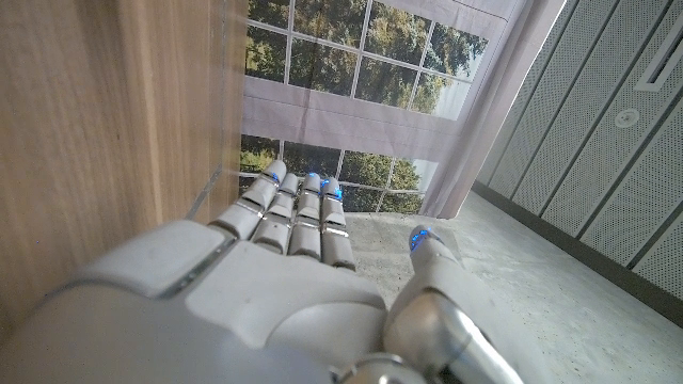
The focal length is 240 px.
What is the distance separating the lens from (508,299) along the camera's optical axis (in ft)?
2.41

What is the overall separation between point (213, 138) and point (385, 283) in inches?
20.26

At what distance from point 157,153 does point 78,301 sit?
0.21 m

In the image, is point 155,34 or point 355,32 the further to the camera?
point 355,32

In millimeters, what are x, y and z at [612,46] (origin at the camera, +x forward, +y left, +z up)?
(1097, -1221, 654)

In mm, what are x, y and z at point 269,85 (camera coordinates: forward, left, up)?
(660, 211, 293)

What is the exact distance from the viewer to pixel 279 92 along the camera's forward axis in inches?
26.49

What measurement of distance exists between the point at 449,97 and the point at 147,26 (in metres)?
0.81

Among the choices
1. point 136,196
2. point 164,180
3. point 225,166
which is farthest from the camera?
point 225,166

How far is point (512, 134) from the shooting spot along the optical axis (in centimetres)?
147.4

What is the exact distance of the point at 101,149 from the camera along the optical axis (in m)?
0.15

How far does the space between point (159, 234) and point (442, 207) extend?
104.8cm

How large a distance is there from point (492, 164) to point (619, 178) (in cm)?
60.6

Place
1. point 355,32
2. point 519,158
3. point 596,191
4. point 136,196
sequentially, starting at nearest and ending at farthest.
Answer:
1. point 136,196
2. point 355,32
3. point 596,191
4. point 519,158

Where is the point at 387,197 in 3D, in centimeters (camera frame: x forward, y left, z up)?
(92.2, -16.3, 0.9)

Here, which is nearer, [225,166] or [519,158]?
[225,166]

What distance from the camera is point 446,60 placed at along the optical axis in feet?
2.41

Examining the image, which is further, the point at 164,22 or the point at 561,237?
the point at 561,237

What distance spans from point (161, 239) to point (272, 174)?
0.285 ft

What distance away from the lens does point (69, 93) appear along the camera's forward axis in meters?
0.12

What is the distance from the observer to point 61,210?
123mm

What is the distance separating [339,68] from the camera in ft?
2.23

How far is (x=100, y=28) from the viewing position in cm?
13.4
